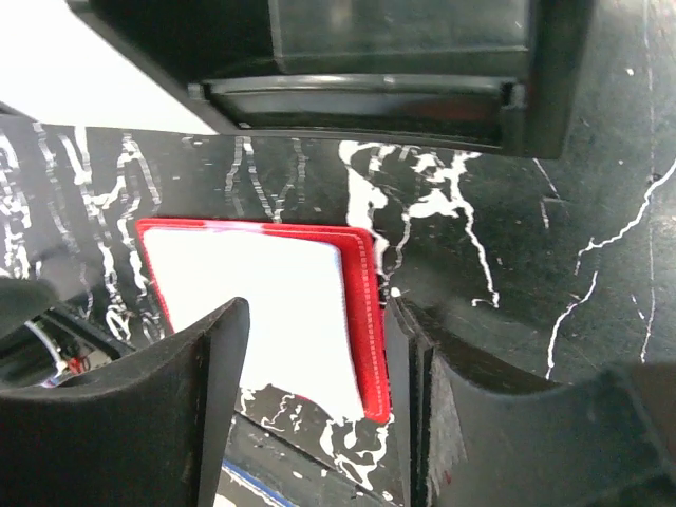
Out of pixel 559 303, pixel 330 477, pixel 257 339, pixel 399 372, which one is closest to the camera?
pixel 399 372

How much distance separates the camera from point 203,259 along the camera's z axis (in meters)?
0.229

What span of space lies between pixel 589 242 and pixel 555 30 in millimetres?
88

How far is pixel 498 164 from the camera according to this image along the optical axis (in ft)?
0.470

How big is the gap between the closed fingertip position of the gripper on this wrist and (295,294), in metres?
0.054

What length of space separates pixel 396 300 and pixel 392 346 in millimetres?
16

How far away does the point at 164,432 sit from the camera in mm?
73

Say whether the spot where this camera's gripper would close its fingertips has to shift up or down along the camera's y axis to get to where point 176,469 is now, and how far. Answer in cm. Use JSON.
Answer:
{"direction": "down", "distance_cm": 2.4}

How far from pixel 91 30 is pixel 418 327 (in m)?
0.121

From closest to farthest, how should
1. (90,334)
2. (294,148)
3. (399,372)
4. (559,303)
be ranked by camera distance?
1. (399,372)
2. (559,303)
3. (294,148)
4. (90,334)

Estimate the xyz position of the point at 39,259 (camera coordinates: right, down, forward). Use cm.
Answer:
(-26.1, 0.2, 35.9)

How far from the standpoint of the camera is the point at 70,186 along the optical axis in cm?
28.6

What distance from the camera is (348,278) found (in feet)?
0.608

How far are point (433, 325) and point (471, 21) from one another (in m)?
0.096

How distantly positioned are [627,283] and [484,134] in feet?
0.251

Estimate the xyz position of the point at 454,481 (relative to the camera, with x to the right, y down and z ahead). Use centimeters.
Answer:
(2.1, 4.1, 7.5)

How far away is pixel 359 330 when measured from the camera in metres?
0.195

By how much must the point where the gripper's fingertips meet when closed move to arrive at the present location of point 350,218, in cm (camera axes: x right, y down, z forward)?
(1.3, -3.4, 3.3)

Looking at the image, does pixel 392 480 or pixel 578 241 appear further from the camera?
pixel 392 480

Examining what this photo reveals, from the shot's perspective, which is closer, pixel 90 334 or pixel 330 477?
pixel 330 477

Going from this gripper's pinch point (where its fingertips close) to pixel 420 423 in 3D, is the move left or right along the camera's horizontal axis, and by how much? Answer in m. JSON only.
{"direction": "right", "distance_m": 0.027}

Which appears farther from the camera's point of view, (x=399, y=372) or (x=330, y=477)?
(x=330, y=477)

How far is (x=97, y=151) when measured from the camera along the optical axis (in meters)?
0.254

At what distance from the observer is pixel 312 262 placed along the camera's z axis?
0.186 m

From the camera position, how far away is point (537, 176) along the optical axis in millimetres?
138

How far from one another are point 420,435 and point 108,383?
2.67 inches

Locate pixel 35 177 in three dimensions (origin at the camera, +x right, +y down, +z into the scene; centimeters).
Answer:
(-22.6, -5.9, 30.6)
